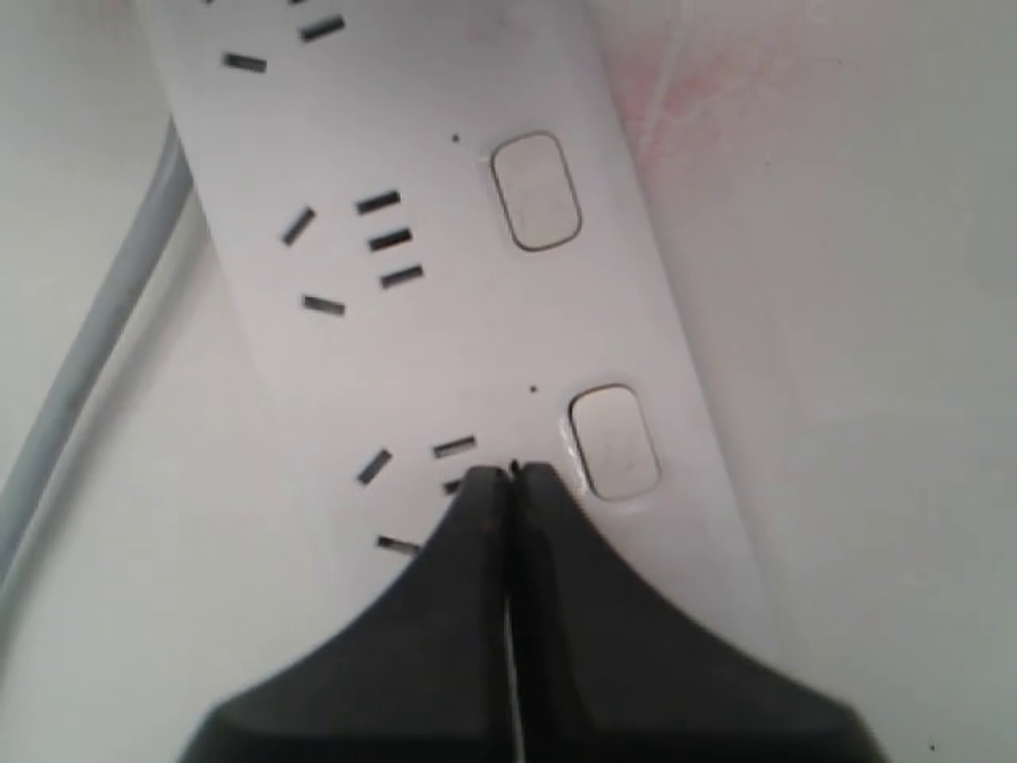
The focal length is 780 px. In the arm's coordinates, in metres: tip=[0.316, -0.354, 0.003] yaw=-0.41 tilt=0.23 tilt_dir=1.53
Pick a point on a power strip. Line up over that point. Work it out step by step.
Power strip: pixel (429, 333)
Where the gripper would land: (526, 495)
Error right in the picture ≈ -0.013 m
Error up in the picture ≈ 0.033 m
Picture right, in the arm's axes = (cos(yaw), sin(yaw)) = (cos(-0.41), sin(-0.41)) = (0.917, -0.399)
Picture up, in the arm's axes = (-sin(yaw), cos(yaw)) = (0.399, 0.917)
Move = error right * picture right + error up * picture up = -0.013 * (0.917, -0.399) + 0.033 * (0.399, 0.917) = (0.001, 0.035) m
Goal = tip + move = (0.316, -0.354) + (0.001, 0.035) = (0.317, -0.319) m
Length of the move = sqrt(0.001^2 + 0.035^2) = 0.035 m
Lined up to begin with (within 0.02 m)? 0.035 >= 0.02, so no
